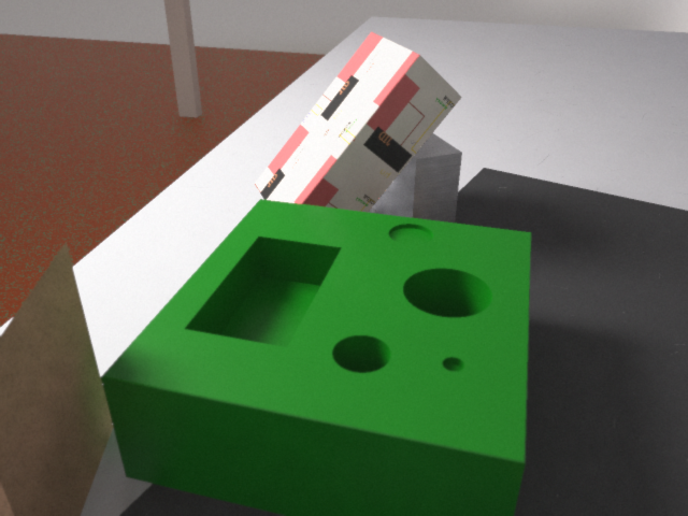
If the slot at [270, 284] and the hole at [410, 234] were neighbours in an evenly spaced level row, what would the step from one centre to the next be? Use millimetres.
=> Approximately 97 millimetres
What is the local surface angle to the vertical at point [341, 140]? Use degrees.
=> Approximately 42 degrees
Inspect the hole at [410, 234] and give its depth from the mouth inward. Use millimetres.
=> Approximately 3 millimetres
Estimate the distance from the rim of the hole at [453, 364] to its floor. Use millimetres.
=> Approximately 4 millimetres
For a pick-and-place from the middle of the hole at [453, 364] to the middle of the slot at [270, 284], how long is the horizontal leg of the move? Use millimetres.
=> Approximately 108 millimetres
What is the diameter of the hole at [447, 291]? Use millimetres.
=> Approximately 46 millimetres
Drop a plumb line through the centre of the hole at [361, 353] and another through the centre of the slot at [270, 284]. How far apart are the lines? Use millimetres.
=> Approximately 73 millimetres
